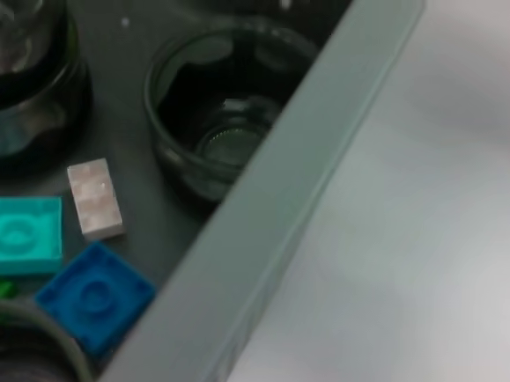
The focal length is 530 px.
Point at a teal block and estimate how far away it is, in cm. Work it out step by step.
Pixel: (30, 220)
Edges: (31, 198), (31, 274)
Apparent size = 274 − 198 = 76 px
Actual size ≈ 3.2 cm
Depth = focal length × actual size ÷ apparent size = 530 × 3.2 ÷ 76 = 22.3 cm
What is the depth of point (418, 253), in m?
0.244
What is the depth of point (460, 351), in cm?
22.6
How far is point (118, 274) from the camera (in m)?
0.213
